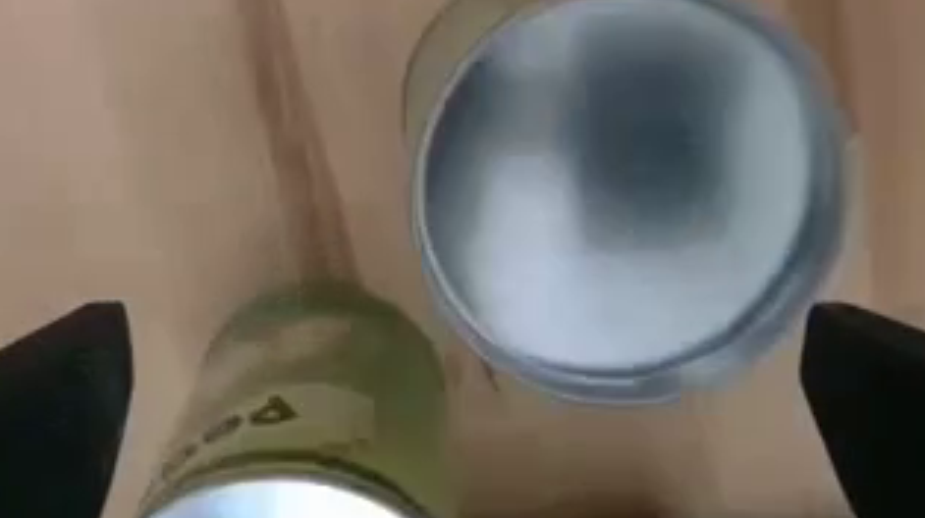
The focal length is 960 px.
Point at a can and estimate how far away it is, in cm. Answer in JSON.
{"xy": [623, 122], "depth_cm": 13.3}
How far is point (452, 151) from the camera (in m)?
0.134
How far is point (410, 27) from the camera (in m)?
0.239
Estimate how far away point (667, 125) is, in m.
0.133
